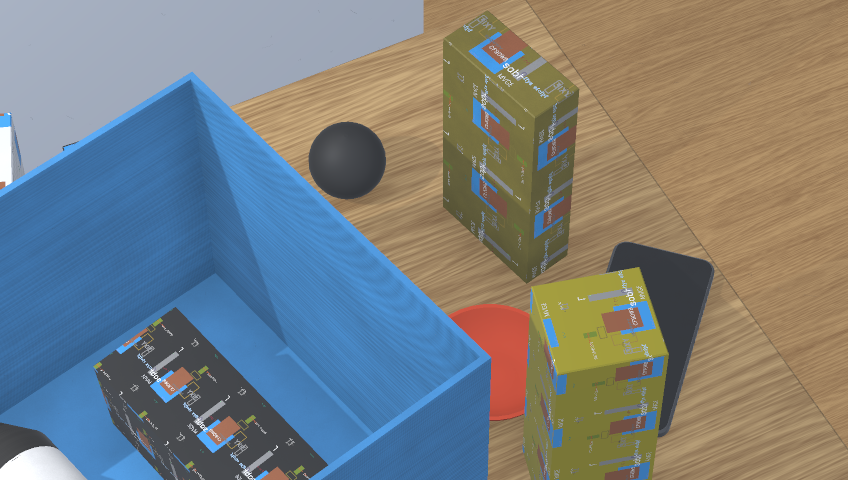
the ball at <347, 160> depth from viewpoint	1.8 m
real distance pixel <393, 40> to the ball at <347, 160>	0.5 m
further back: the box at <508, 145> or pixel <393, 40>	Pixel <393, 40>
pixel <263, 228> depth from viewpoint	1.6 m
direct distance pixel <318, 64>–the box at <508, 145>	0.6 m
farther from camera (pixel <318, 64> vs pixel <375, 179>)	Pixel <318, 64>
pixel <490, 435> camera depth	1.7 m
